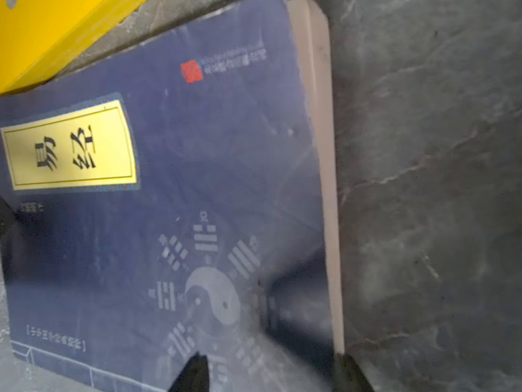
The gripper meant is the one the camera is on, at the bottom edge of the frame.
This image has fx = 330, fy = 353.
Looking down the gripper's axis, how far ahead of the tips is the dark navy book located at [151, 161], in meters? About 0.048 m.
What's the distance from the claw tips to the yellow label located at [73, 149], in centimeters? The fingertips are 11.4 cm from the yellow label located at [73, 149].
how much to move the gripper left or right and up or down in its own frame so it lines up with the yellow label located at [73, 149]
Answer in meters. The sideways and vertical offset from the gripper's axis to the yellow label located at [73, 149] is 0.081 m to the left and 0.038 m up.
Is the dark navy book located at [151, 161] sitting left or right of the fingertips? My answer: left.
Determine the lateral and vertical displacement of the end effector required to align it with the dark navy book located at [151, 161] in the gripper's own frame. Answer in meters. The sideways and vertical offset from the gripper's axis to the dark navy book located at [151, 161] is 0.040 m to the left and 0.042 m up.
